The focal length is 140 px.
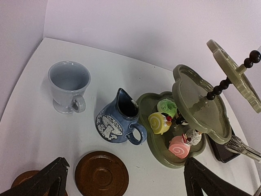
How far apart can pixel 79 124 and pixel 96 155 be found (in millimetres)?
83

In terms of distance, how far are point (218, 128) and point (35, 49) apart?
0.61m

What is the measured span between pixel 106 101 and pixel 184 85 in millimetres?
211

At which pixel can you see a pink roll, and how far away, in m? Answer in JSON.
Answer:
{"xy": [179, 147], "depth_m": 0.325}

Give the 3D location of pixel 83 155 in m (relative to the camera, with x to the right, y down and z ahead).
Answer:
(-0.088, 0.123, 0.260)

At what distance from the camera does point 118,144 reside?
1.019 feet

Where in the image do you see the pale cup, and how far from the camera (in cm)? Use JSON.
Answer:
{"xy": [68, 84], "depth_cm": 30.3}

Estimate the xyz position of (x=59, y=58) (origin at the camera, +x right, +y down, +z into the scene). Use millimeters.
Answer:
(-217, -122, 409)

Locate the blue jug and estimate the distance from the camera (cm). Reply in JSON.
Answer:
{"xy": [118, 120], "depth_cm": 26.9}

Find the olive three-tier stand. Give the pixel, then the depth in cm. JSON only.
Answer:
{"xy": [195, 102], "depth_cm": 30.9}

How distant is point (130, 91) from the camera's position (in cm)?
44.6

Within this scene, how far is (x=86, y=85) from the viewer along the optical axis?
0.825 feet

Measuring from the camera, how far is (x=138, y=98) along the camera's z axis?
1.396 ft

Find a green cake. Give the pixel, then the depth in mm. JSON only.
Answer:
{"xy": [167, 107], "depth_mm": 415}

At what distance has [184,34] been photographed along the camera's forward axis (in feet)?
1.73

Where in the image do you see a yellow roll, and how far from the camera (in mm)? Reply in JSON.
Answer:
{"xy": [159, 123], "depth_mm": 354}

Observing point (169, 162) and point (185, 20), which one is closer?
point (169, 162)

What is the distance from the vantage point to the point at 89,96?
36.5cm

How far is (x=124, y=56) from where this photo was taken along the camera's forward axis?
0.56m

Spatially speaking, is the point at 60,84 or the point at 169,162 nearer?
the point at 60,84

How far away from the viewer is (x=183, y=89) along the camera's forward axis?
316 millimetres

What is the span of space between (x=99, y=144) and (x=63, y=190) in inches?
8.43

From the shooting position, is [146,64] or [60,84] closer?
[60,84]
